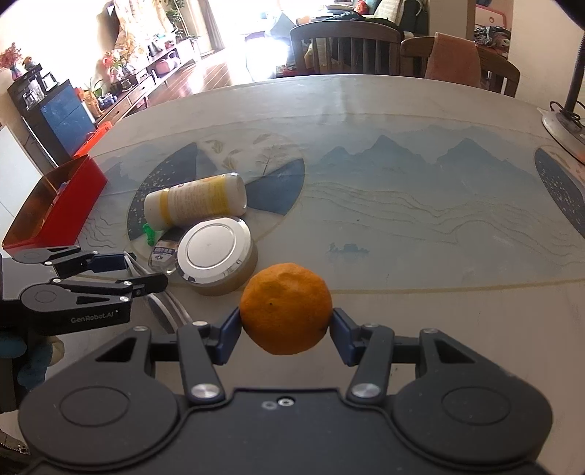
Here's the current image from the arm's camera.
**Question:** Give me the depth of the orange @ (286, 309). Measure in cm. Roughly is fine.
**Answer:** about 12cm

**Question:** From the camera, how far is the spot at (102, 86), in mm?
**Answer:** about 2062mm

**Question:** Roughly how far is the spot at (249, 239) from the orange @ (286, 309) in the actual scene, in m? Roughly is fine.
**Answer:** about 0.13m

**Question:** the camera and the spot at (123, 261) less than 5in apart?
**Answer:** no

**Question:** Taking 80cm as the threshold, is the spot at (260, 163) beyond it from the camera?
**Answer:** no

